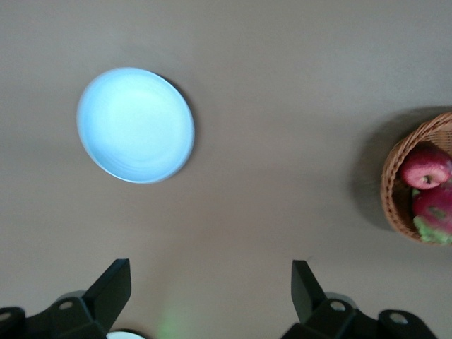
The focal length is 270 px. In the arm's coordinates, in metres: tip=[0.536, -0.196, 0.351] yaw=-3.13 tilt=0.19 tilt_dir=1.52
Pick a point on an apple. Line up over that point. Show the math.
Apple: pixel (426, 167)
Going straight down, the gripper lands at: (224, 153)
Gap right in the picture ~ 0.318 m
Gap up in the picture ~ -0.010 m
Picture right, in the arm's axes = (cos(yaw), sin(yaw)) = (cos(-3.13), sin(-3.13)) = (-1.000, -0.012)
Picture up, in the arm's axes = (-sin(yaw), cos(yaw)) = (0.012, -1.000)
Move = gap right * picture right + gap up * picture up = 0.318 * (-1.000, -0.012) + (-0.010) * (0.012, -1.000) = (-0.318, 0.006) m
Goal = tip + move = (0.536, -0.196) + (-0.318, 0.006) = (0.218, -0.190) m
Length of the move = sqrt((-0.318)**2 + 0.006**2) = 0.318 m
Lined up to begin with (within 0.02 m)? 0.318 >= 0.02, so no
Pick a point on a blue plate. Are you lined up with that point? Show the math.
Blue plate: pixel (135, 125)
Going straight down, the gripper lands at: (224, 153)
Gap right in the picture ~ -0.158 m
Gap up in the picture ~ 0.055 m
Picture right, in the arm's axes = (cos(yaw), sin(yaw)) = (cos(-3.13), sin(-3.13)) = (-1.000, -0.012)
Picture up, in the arm's axes = (-sin(yaw), cos(yaw)) = (0.012, -1.000)
Move = gap right * picture right + gap up * picture up = -0.158 * (-1.000, -0.012) + 0.055 * (0.012, -1.000) = (0.159, -0.053) m
Goal = tip + move = (0.536, -0.196) + (0.159, -0.053) = (0.695, -0.249) m
Length of the move = sqrt(0.159**2 + (-0.053)**2) = 0.168 m
Lined up (within 0.02 m)? 0.168 >= 0.02, so no
